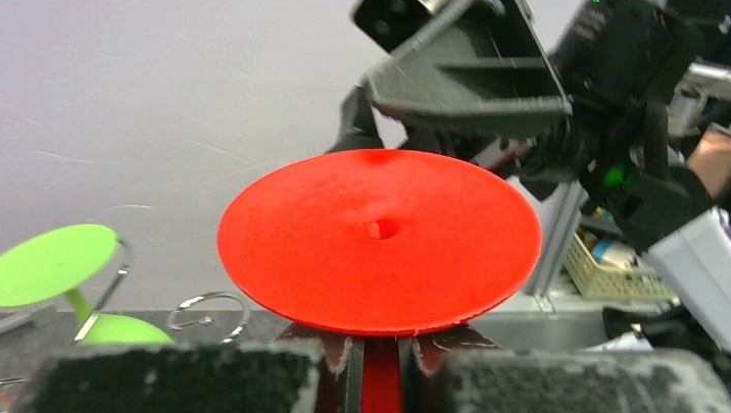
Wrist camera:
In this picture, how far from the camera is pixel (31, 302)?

25.8 cm

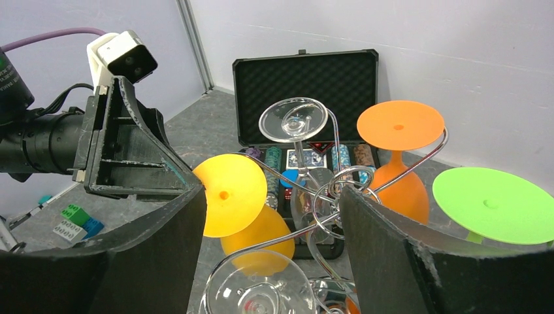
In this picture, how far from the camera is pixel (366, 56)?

61.8 cm

